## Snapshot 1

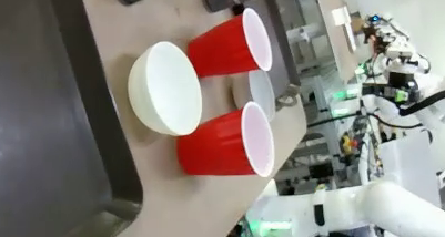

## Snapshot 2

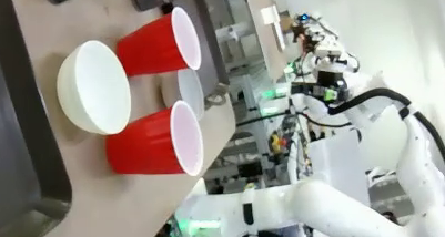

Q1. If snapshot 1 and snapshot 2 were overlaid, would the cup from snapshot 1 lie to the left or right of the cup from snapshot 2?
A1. Right

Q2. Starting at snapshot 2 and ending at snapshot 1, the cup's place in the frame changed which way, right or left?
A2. Right

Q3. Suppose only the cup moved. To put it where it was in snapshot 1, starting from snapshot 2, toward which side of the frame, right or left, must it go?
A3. Right

